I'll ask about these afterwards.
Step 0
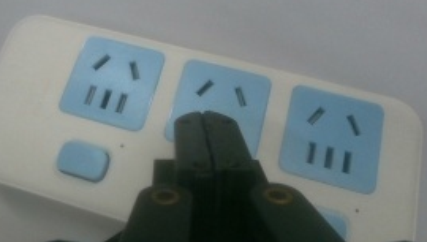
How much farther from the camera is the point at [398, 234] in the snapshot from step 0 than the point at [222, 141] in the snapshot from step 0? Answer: 3.3 cm
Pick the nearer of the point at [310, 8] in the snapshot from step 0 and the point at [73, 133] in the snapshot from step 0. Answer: The point at [73, 133] in the snapshot from step 0
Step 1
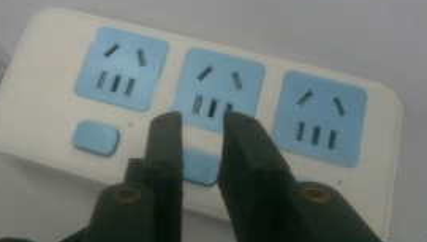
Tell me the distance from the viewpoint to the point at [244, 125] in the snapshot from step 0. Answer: 12.8 cm
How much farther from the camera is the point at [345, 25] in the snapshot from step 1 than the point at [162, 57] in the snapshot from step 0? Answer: 5.7 cm
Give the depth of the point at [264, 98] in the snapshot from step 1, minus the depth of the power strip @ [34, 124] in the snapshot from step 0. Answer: 2.2 cm
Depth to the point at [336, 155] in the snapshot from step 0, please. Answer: 12.8 cm
